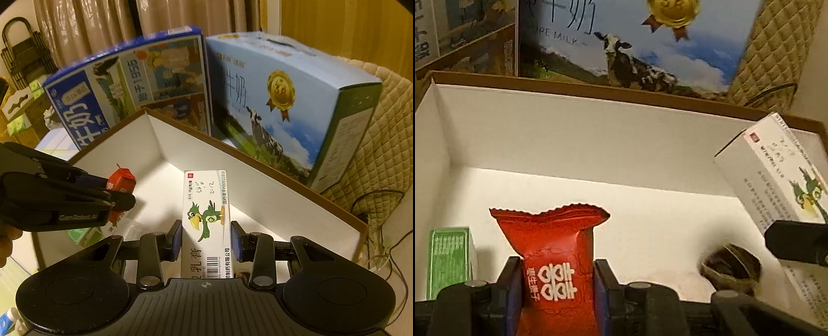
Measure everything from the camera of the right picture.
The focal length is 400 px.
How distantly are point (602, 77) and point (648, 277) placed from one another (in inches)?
8.04

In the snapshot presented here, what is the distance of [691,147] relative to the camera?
13.75 inches

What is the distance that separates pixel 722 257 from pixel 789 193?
0.486 ft

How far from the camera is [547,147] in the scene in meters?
0.353

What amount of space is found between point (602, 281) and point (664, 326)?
0.132 feet

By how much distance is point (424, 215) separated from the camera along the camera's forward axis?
30.5 cm

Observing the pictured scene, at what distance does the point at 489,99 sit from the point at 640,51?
0.485ft

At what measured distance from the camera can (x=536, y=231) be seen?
0.471 feet

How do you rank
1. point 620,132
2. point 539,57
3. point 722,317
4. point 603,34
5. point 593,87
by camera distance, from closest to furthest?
point 722,317
point 593,87
point 620,132
point 603,34
point 539,57

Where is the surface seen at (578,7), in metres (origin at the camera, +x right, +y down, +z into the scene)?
(-0.038, -0.153, 0.360)

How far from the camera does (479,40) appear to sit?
327 millimetres

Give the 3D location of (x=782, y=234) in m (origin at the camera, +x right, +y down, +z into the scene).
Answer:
(0.076, 0.030, 0.175)

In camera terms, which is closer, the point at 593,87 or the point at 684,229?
the point at 593,87

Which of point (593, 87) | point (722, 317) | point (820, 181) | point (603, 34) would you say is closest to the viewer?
point (722, 317)

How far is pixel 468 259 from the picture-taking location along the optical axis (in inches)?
10.15

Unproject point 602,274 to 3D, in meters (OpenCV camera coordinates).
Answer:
(-0.006, 0.034, 0.127)

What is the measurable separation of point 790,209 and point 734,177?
0.108 ft

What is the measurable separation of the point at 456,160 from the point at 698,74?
245 mm

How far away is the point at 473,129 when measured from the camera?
0.336 metres

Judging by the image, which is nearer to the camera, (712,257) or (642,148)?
(712,257)

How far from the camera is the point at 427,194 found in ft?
1.016

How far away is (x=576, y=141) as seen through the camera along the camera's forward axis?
13.61 inches

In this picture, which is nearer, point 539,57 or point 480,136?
point 480,136
